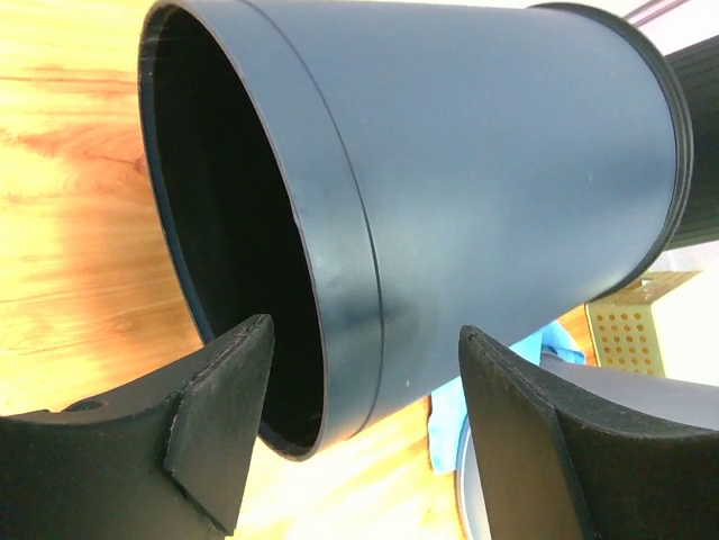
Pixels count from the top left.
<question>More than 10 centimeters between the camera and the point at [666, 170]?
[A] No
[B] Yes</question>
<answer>B</answer>
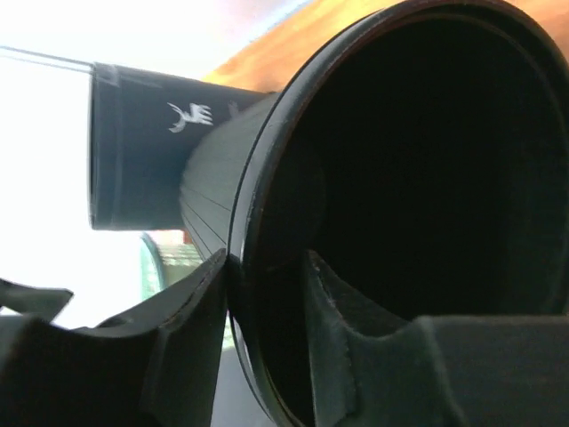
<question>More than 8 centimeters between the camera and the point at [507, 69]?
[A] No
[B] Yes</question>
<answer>B</answer>
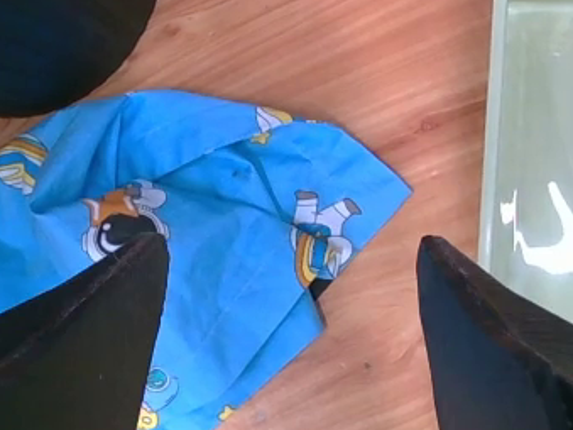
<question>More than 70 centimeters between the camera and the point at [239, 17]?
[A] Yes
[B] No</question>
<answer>B</answer>
